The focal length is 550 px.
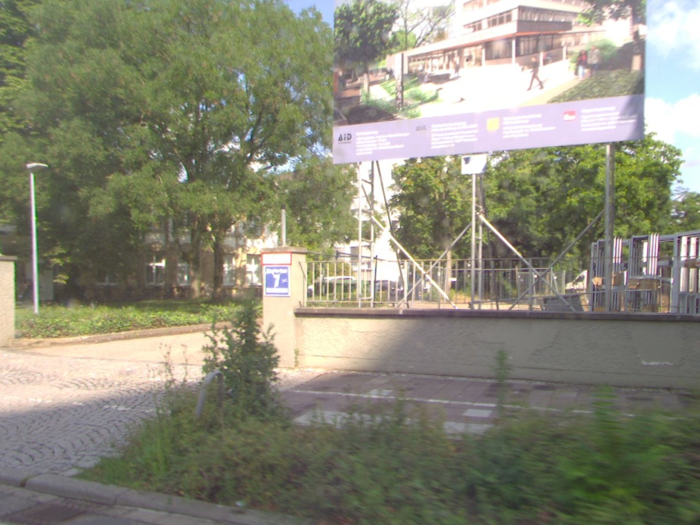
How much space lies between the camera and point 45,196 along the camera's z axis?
21.8 m

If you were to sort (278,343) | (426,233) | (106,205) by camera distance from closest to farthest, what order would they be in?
(278,343) < (106,205) < (426,233)

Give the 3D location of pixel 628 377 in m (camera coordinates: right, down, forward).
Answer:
(3.77, 1.50, 7.08)

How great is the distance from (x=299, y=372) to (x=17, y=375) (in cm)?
495

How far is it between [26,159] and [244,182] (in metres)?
7.92

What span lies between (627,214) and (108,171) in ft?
92.9

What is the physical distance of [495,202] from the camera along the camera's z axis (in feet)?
144

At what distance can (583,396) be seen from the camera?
6.96 m

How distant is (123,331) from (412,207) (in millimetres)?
25627

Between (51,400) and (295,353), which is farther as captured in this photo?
(295,353)

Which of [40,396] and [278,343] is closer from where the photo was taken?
[40,396]

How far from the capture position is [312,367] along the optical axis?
9.34 meters

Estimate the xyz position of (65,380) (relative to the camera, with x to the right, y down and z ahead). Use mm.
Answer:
(-4583, 1860, 9339)

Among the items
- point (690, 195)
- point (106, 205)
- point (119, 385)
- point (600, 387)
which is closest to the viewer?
point (600, 387)

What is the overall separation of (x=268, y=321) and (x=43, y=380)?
371cm

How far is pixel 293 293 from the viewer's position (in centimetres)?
990

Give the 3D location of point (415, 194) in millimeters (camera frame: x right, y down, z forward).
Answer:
(4203, -4107, 34930)

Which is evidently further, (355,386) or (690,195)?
(690,195)

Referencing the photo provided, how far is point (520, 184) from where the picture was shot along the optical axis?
4387cm

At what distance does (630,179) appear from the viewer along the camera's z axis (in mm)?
28607

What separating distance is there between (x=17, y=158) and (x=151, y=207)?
6978 millimetres

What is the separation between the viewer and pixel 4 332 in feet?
43.3

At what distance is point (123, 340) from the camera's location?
14493 millimetres
